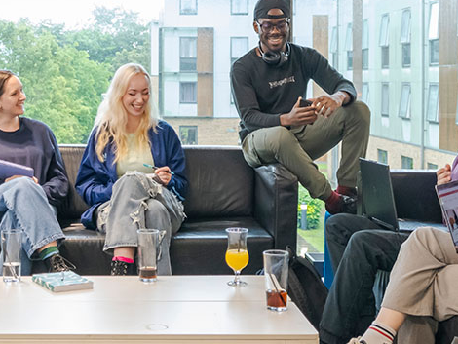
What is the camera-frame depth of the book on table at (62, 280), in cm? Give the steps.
Edge pixels: (36, 283), (89, 279)
True size across the view ≈ 18.1 cm
Apparent size = √((89 - 36)² + (283 - 279)²) = 53 px
Focal length ≈ 920 px
Depth = focal length × true size / apparent size = 920 × 18.1 / 53 = 314.2 cm
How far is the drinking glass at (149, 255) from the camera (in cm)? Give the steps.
Edge pixels: (149, 228), (149, 282)
True size across the view ≈ 18.7 cm
Apparent size = 282 - 228 = 54 px
Depth = focal length × true size / apparent size = 920 × 18.7 / 54 = 318.6 cm
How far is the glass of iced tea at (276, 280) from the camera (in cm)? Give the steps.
Edge pixels: (276, 249), (276, 311)
True size across the view ≈ 18.9 cm
Apparent size = 311 - 249 = 62 px
Depth = focal length × true size / apparent size = 920 × 18.9 / 62 = 280.5 cm
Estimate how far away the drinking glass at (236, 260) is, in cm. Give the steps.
Edge pixels: (236, 227), (236, 286)
True size across the view ≈ 19.7 cm
Apparent size = 286 - 227 = 59 px
Depth = focal length × true size / apparent size = 920 × 19.7 / 59 = 307.2 cm
